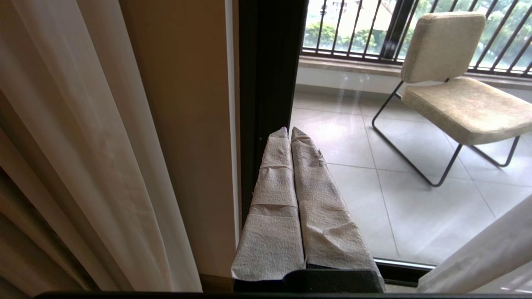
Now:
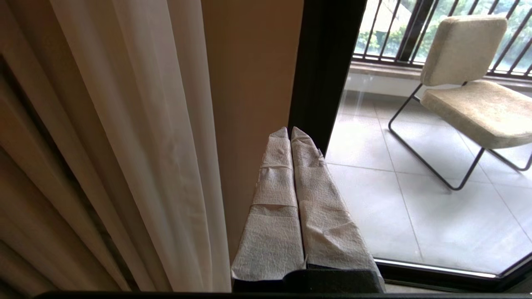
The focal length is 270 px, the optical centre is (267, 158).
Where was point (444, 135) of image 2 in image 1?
[428, 132]
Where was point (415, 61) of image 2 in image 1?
[398, 59]
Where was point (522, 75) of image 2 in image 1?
[505, 72]
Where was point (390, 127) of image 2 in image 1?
[374, 124]
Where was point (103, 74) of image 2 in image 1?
[12, 67]
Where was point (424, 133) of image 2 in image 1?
[407, 130]
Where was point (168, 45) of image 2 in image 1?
[83, 38]
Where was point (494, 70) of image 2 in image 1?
[477, 67]
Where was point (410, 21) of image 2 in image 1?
[392, 18]
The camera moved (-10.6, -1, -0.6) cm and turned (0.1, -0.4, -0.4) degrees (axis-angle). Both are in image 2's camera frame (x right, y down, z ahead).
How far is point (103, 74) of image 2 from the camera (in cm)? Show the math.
Same point in image 1: (12, 67)
Lens distortion: too large to triangulate
Depth by eye ≈ 33.9 cm
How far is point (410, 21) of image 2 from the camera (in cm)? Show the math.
Same point in image 1: (392, 18)
Lens distortion: small
Corrected for the turn = (392, 18) rotated by (-0.1, 0.4, 0.4) degrees = (395, 19)
Parallax in x = 395 - 410 = -15 px
Pixels from centre = 395 - 267 = 128 px
Depth = (focal length * move right - pixels from centre * move ahead) / parallax = (270 * (-10.6) - 128 * (-0.6)) / (-15) = (-2862 - (-76.8)) / (-15) = -2785.2 / (-15) = 185.7 cm
